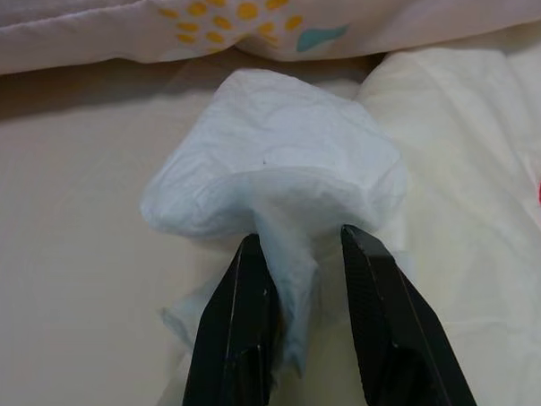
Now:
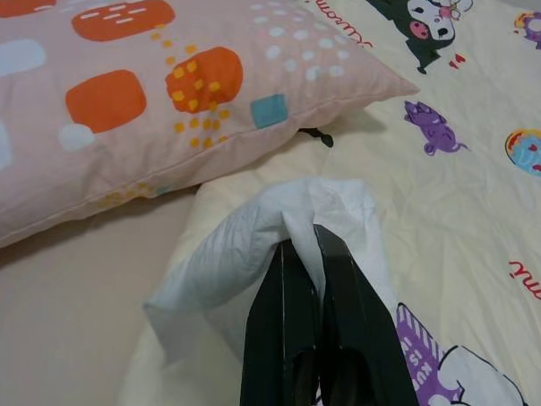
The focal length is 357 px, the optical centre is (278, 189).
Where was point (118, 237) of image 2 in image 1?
hidden
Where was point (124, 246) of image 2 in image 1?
hidden
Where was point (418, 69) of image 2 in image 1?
out of view
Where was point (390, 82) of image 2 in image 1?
out of view
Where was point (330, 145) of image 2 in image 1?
out of view
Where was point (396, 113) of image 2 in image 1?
out of view
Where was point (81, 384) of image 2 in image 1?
[63, 387]
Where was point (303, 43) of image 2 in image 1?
out of view
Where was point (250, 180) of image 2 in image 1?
[496, 69]
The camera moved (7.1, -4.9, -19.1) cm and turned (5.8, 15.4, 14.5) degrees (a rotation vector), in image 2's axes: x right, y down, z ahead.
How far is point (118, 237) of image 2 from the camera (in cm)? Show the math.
Match in image 1: hidden, so can't triangulate
Depth by eye ≈ 36.9 cm
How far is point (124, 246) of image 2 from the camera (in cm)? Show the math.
Match in image 1: hidden, so can't triangulate
Depth by eye ≈ 36.6 cm
